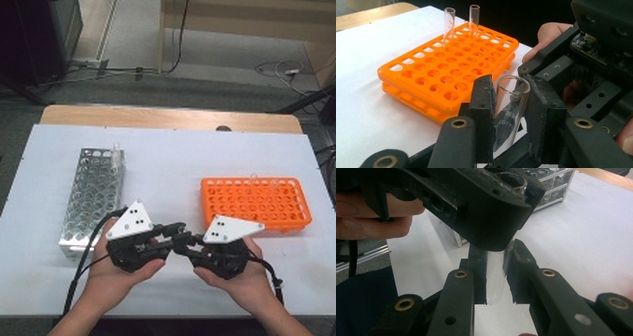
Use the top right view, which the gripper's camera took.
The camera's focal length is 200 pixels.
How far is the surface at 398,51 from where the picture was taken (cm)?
38.8 cm
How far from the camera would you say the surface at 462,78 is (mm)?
281 mm
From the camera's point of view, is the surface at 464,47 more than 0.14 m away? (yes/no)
Yes
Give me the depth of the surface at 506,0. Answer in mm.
1059 mm
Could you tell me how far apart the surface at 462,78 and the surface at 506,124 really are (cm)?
19.6 cm
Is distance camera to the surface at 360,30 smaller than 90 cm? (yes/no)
Yes
